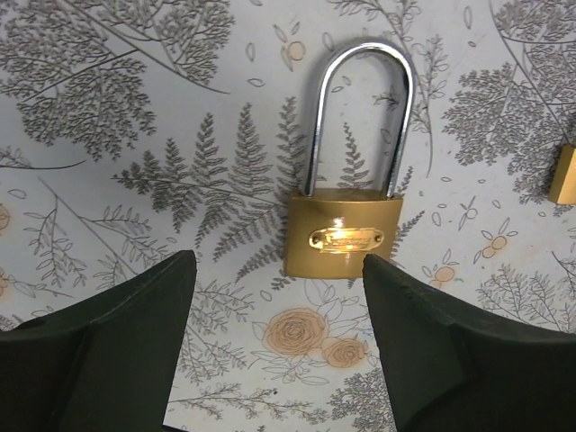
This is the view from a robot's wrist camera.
Question: distance from the surface at [249, 406] to the surface at [406, 67]? A rough figure will do.
Answer: About 23 centimetres.

Question: the depth at the surface at [462, 212]? A rough figure will do.
Answer: About 20 centimetres.

Question: Find the distance between the surface at [63, 305] and the camera. A rough figure will do.
Answer: About 19 centimetres.

Question: What is the true 3D distance from the surface at [63, 305] to the surface at [351, 131]? A rough figure will do.
Answer: About 18 centimetres.

Question: Of the surface at [386, 307] and the surface at [249, 406], which sits deeper in the scene?
Answer: The surface at [249, 406].

Question: Depth to the surface at [406, 67], please. A rough figure will do.
Answer: About 15 centimetres.

Question: Taking depth into account, what's the distance between the surface at [386, 307] and the surface at [255, 204]? A rough figure will do.
Answer: About 9 centimetres.

